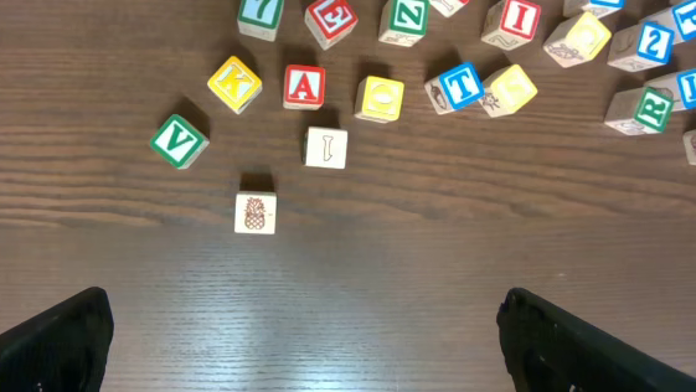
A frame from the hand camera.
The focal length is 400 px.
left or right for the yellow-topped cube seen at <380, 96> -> right
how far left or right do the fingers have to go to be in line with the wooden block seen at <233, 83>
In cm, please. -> 5.1 cm left
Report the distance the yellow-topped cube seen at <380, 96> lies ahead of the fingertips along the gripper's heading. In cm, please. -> about 23.4 cm
